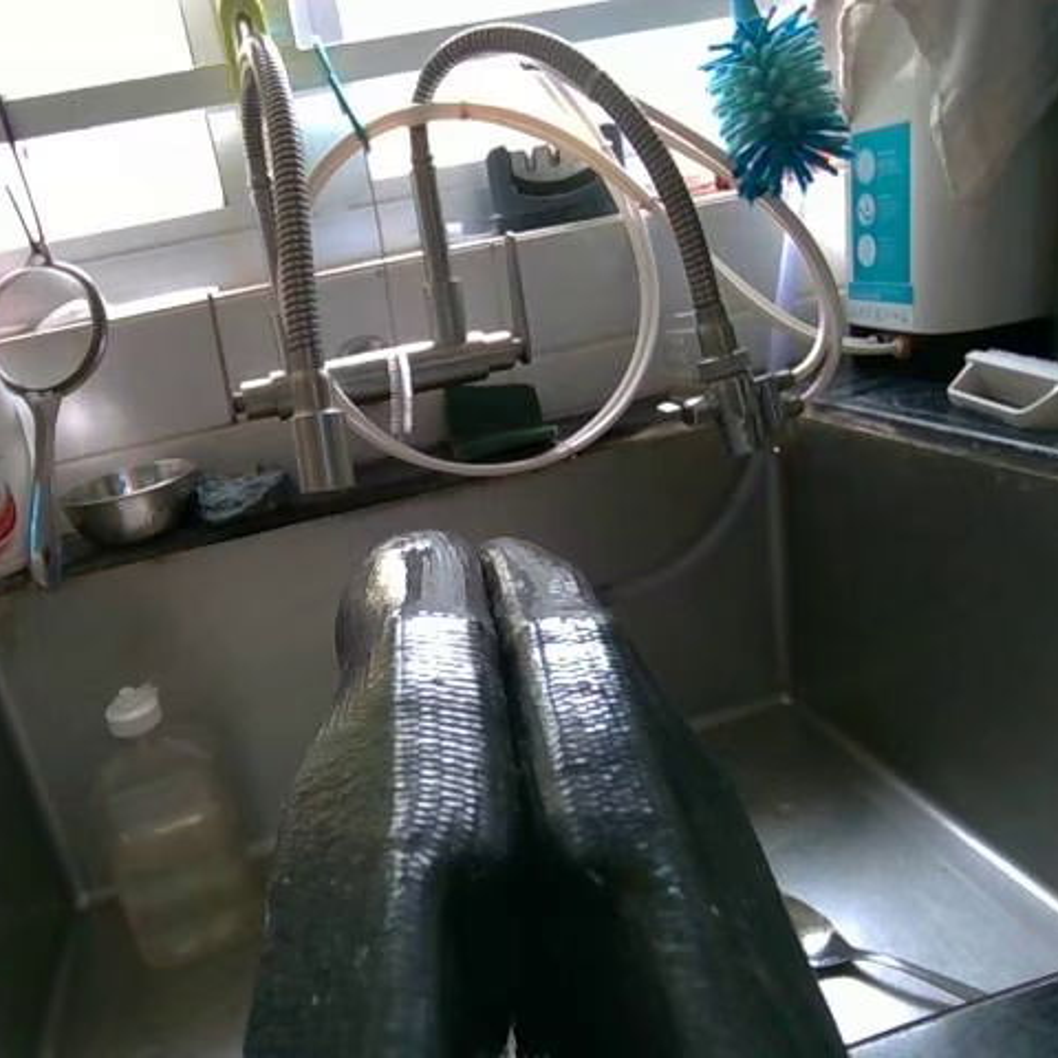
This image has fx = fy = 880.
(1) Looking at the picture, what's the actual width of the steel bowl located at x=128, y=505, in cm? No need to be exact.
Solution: about 8 cm
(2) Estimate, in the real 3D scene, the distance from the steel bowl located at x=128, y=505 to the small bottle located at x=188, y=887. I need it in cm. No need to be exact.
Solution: about 23 cm
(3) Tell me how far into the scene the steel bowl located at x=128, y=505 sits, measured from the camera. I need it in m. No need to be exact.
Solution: about 0.52 m
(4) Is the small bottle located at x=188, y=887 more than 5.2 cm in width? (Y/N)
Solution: Y
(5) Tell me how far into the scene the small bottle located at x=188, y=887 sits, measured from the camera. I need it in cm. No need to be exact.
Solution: about 51 cm
